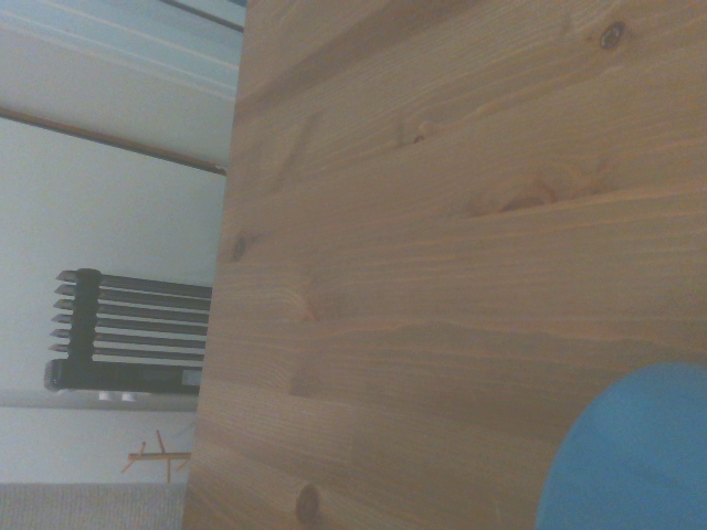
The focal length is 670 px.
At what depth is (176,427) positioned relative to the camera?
1883 millimetres

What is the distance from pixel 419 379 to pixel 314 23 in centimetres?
27.2

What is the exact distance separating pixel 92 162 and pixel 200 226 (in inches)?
14.28

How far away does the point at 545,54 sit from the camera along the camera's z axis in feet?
0.913

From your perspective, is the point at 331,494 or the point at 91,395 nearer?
the point at 331,494

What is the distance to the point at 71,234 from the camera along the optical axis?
6.341 feet

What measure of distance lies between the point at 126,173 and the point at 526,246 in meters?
1.955

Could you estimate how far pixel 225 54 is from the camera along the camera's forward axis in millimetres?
1545

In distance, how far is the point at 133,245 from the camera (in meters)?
1.998

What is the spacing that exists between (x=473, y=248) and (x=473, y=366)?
0.167ft

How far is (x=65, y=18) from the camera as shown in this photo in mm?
1415

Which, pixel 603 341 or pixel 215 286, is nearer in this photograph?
pixel 603 341

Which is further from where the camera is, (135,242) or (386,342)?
(135,242)

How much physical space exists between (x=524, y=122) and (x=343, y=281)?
5.55 inches

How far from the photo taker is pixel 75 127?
2.011m

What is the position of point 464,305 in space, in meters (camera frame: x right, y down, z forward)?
(0.048, 0.018, 0.292)

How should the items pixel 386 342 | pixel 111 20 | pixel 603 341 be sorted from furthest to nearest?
pixel 111 20 > pixel 386 342 > pixel 603 341

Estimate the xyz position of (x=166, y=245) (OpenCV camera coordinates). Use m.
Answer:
(-0.567, -0.059, 2.041)

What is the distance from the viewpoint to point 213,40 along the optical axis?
1.528m

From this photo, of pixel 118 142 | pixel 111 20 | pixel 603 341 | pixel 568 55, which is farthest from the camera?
pixel 118 142

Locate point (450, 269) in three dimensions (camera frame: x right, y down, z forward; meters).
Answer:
(0.044, 0.002, 0.303)

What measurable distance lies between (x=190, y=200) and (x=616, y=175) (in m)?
1.979

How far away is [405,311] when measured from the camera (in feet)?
1.064
